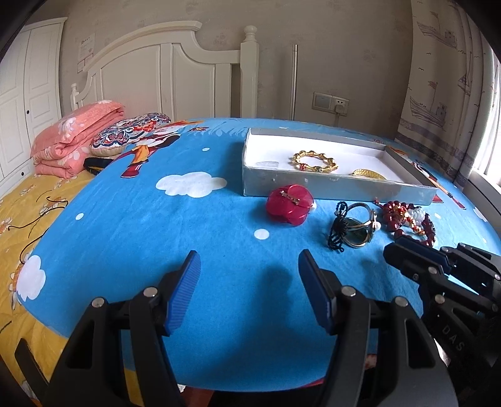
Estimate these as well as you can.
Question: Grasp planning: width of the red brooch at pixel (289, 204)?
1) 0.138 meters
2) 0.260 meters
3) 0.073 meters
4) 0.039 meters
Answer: 4) 0.039 meters

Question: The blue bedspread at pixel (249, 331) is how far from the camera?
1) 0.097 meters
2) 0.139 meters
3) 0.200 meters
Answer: 1) 0.097 meters

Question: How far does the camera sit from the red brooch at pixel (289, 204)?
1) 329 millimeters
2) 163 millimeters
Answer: 2) 163 millimeters

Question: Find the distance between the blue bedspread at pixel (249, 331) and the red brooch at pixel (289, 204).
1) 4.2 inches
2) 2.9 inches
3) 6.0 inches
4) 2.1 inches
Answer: 1) 4.2 inches

